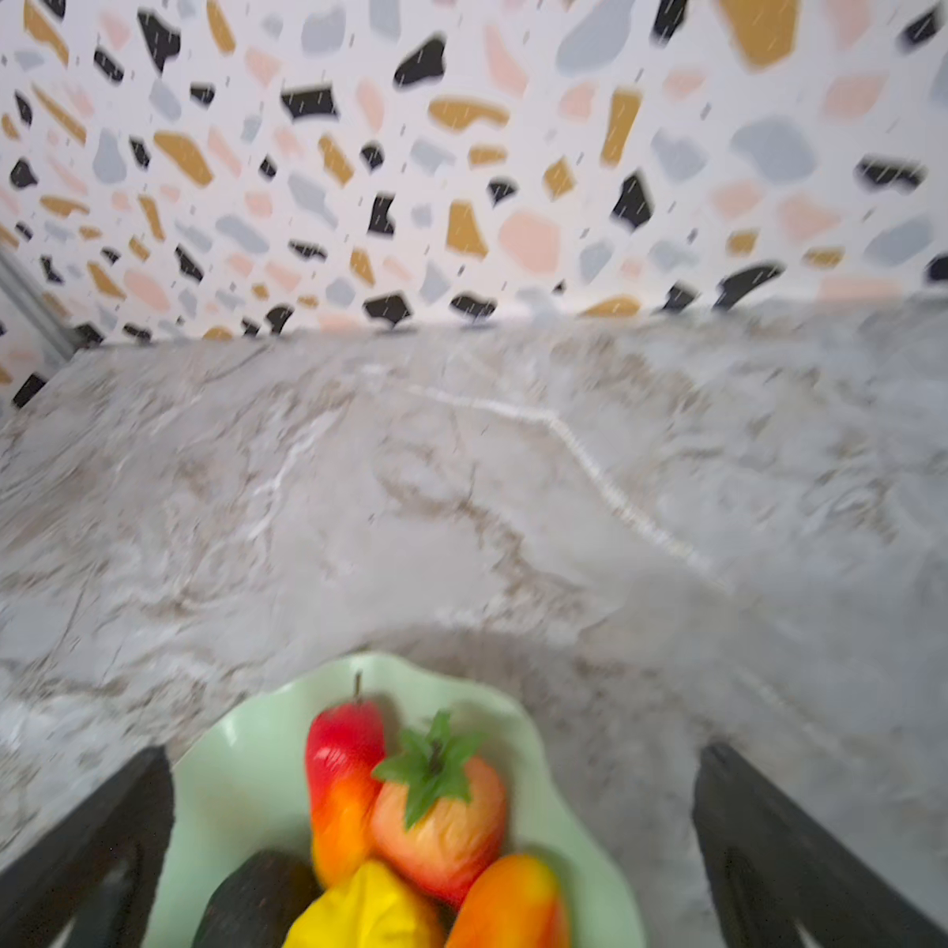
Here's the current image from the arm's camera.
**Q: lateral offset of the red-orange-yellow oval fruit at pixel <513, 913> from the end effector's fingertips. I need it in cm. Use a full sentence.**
The lateral offset of the red-orange-yellow oval fruit at pixel <513, 913> from the gripper fingertips is 2.8cm to the right.

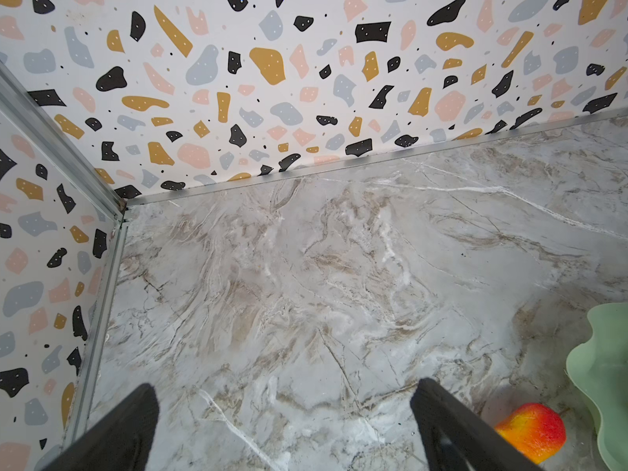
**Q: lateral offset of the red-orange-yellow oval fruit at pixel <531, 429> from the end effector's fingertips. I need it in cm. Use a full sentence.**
The lateral offset of the red-orange-yellow oval fruit at pixel <531, 429> from the gripper fingertips is 25.5cm to the right.

